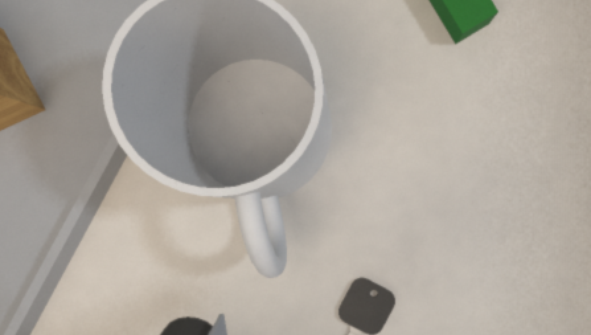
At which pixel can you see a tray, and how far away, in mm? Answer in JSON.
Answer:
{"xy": [29, 184], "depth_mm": 302}

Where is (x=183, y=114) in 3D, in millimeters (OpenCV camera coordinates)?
(-55, -26, 285)

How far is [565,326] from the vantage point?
0.881ft

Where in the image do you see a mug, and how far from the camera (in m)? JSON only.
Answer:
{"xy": [221, 103], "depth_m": 0.294}

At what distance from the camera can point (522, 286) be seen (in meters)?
0.273

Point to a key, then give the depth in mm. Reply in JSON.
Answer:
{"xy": [362, 313], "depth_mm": 278}

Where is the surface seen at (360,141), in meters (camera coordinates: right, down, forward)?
(0.036, -0.015, 0.289)

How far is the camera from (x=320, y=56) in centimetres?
29.5

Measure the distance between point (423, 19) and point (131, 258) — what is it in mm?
205

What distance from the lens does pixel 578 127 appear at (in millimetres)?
276

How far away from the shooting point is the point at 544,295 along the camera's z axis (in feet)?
0.889

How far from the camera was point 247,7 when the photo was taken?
21.6 centimetres

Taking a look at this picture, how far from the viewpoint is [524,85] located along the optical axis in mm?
282

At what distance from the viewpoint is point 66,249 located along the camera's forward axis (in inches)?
11.40
